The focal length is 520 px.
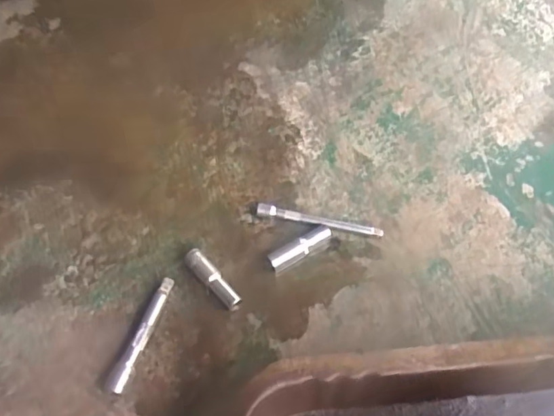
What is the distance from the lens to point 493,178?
66.1 cm

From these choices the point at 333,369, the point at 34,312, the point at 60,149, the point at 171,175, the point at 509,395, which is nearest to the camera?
the point at 333,369

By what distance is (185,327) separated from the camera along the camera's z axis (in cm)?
56.4

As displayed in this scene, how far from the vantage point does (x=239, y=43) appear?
0.80 m

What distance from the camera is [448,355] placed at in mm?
441

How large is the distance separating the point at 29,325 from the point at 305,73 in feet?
1.55

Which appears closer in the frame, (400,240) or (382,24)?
(400,240)

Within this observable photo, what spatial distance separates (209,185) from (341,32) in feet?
1.09

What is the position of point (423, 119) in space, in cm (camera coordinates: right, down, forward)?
(20.3, -12.1, 71.0)

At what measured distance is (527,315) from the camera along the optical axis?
1.849 feet

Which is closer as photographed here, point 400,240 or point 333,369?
point 333,369

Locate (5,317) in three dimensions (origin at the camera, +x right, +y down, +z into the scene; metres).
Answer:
(-0.281, 0.114, 0.566)

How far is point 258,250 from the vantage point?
0.60 meters

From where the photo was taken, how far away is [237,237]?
0.62 metres

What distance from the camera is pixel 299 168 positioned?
67.0 cm

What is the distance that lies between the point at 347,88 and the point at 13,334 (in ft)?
1.66

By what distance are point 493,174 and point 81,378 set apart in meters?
0.54

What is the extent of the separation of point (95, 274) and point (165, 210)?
112 mm

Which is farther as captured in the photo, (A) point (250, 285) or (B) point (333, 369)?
(A) point (250, 285)

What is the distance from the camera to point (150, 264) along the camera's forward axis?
0.61 meters

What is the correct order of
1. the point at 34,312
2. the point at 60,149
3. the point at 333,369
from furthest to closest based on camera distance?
the point at 60,149 > the point at 34,312 > the point at 333,369

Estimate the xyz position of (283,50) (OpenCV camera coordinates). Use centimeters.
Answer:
(1.0, -22.8, 77.0)

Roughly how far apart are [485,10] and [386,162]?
35.0 cm
